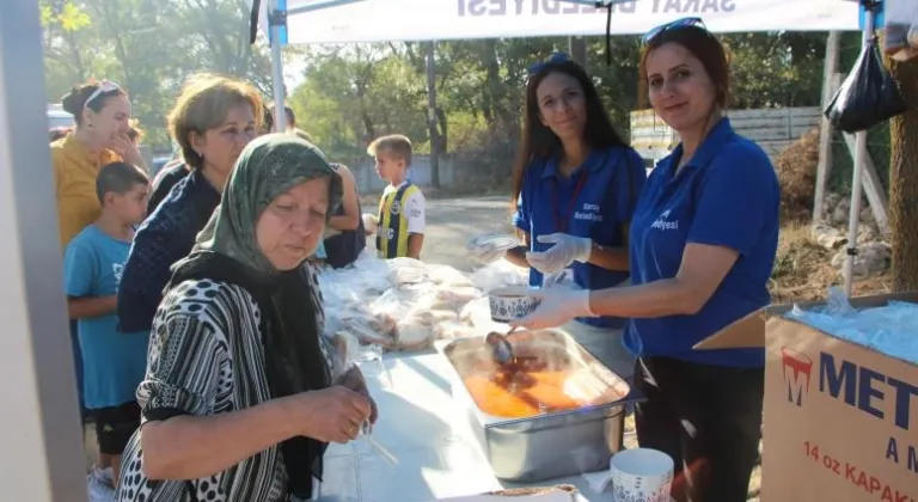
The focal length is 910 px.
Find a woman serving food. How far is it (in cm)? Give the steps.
Position in the image: (575, 196)
Endpoints: (556, 55), (613, 371)
Span in the image = √((613 - 556)² + (371 - 55)²) = 321 px
Real span ≈ 79.3 cm
Depth = focal length · real span / span in the image = 910 · 79.3 / 321 = 224.8 cm
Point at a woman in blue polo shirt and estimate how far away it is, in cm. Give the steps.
Position in the image: (692, 273)
Endpoints: (692, 18), (696, 499)
Span in the image = √((696 - 692)² + (499 - 18)²) = 481 px
Real span ≈ 94.8 cm
Depth = focal length · real span / span in the image = 910 · 94.8 / 481 = 179.4 cm
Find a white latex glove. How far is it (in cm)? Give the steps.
Position in the image: (556, 308)
Endpoints: (510, 325), (588, 297)
Span in the image = √((588 - 510)² + (325 - 297)²) = 83 px
Real span ≈ 16.9 cm
Depth = focal length · real span / span in the image = 910 · 16.9 / 83 = 185.3 cm
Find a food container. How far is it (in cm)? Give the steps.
Position in the image: (544, 430)
Endpoints: (439, 347), (620, 445)
Span in the image = √((620 - 439)² + (445 - 347)²) = 206 px
Real span ≈ 37.2 cm
Depth = focal length · real span / span in the image = 910 · 37.2 / 206 = 164.3 cm
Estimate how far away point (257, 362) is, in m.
1.471
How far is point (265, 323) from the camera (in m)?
1.487
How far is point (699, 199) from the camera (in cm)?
173.7
